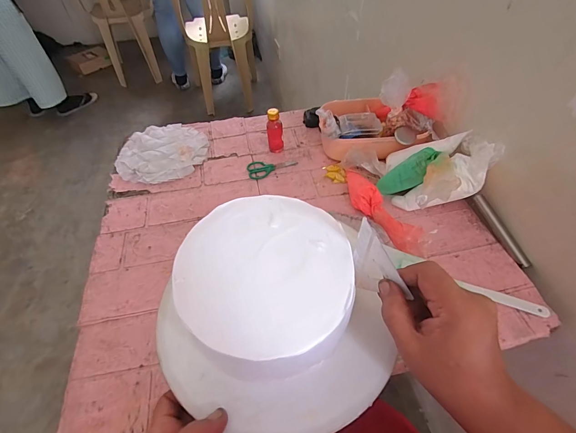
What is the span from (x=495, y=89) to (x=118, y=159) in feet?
2.235

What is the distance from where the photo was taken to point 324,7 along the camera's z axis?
40.98 inches

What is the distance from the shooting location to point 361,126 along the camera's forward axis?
60.3 centimetres

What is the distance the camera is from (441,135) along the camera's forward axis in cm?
59.4

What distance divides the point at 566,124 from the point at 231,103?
184.3 cm

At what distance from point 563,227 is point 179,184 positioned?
592mm

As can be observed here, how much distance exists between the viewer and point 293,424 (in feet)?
0.837

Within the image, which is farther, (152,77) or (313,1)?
(152,77)

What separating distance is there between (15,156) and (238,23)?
1459 millimetres

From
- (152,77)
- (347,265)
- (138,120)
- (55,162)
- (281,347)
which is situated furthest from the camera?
(152,77)

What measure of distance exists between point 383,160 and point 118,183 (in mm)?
504

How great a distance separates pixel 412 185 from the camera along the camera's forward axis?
1.700 ft

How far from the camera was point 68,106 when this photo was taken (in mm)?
1997

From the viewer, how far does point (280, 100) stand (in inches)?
79.93

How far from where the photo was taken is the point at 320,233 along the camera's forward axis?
10.94 inches

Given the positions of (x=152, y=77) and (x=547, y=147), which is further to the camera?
(x=152, y=77)

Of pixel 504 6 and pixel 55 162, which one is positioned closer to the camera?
pixel 504 6

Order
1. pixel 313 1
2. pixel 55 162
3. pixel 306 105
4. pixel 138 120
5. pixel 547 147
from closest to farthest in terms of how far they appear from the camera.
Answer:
pixel 547 147, pixel 313 1, pixel 306 105, pixel 55 162, pixel 138 120

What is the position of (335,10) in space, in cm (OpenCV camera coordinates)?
(14.4, -62.2, 95.5)

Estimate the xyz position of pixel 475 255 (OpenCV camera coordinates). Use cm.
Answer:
(28.2, 5.9, 47.5)

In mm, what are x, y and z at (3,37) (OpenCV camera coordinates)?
(-1429, -899, 1583)

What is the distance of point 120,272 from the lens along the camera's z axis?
473 mm

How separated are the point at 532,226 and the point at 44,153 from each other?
2.145 meters
